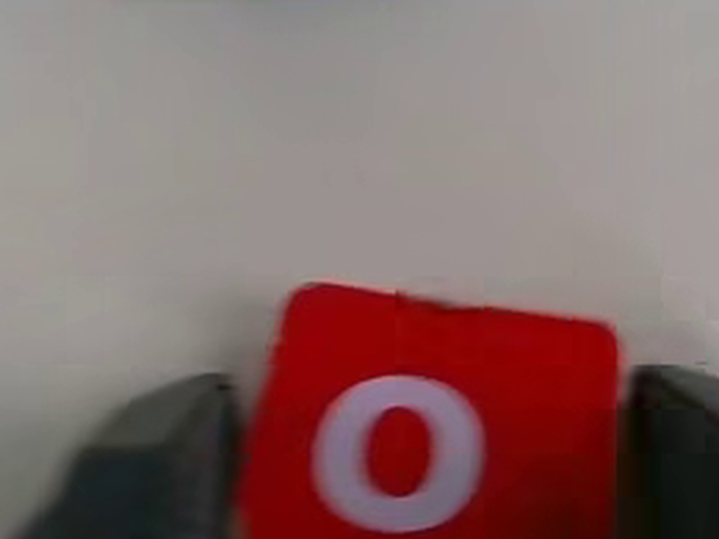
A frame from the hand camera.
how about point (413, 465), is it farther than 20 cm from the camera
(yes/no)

No

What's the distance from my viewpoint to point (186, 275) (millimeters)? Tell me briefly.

From the lens, point (186, 275) is about 113 mm away.

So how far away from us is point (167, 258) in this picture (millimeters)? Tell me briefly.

The estimated depth of point (167, 258) from the camera is 114 mm.

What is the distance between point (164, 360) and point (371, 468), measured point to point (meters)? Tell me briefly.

The straight-line distance between point (164, 360) and point (371, 468) is 0.025 m.

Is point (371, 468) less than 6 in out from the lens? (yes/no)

Yes

